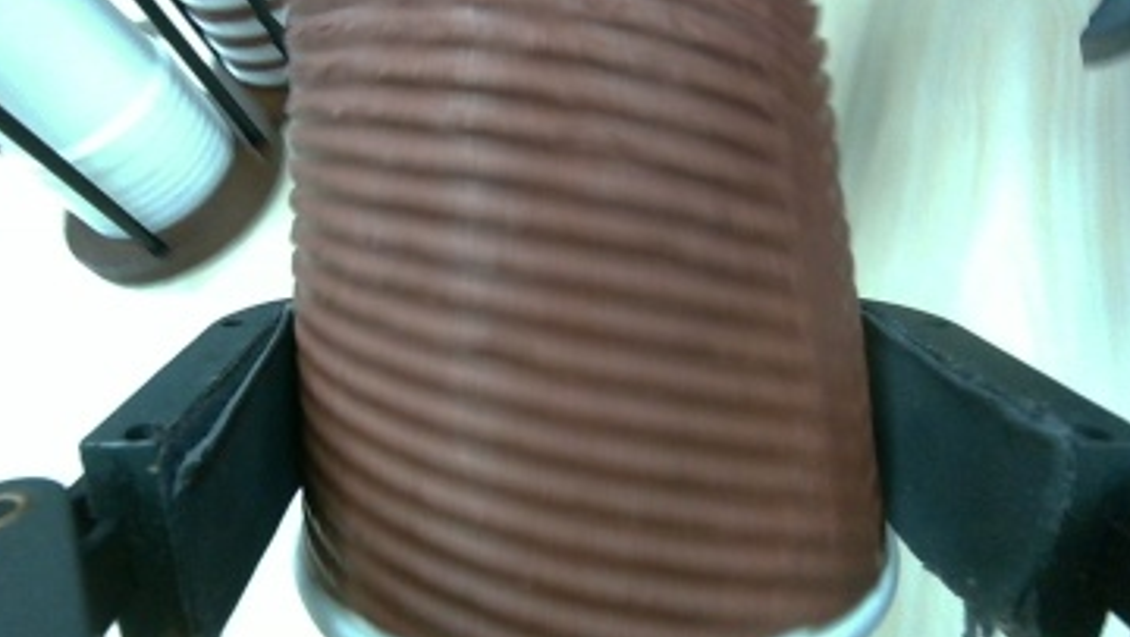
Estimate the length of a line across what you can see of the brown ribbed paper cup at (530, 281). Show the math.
Physical span ≈ 6.5 cm
Opposite edges: (301, 288), (850, 273)
Apparent span = √((850 − 301)² + (288 − 273)²) = 549 px
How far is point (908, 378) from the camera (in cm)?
7.8
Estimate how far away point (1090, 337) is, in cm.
18.7
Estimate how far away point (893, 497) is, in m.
0.082
